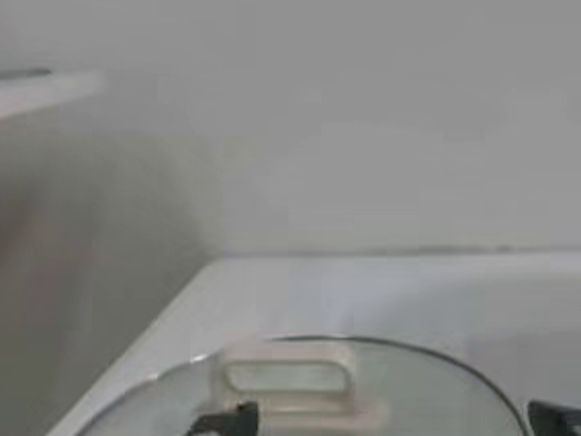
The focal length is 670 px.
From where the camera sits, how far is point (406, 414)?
417 mm

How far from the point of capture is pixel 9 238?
0.804 metres

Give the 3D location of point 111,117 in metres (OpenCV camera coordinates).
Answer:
(-0.186, -0.105, 0.739)

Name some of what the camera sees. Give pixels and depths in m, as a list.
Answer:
- cover (293, 387): 0.392 m

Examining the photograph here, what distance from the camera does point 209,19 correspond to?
0.690 meters

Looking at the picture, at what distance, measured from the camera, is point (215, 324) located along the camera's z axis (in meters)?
0.585

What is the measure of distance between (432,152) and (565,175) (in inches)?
5.34

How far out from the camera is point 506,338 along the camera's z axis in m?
0.506

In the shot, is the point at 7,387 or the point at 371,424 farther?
the point at 7,387

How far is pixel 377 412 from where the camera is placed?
14.78 inches

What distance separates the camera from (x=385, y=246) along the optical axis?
71.5 cm

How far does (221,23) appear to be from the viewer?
2.258ft

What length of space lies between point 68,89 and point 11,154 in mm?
220

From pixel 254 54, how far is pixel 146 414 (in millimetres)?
382

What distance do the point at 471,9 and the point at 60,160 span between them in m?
0.461

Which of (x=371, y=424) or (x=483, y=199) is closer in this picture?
(x=371, y=424)

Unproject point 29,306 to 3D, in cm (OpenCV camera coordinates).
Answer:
(-30.6, 10.5, 82.4)

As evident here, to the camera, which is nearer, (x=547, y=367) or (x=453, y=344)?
(x=547, y=367)
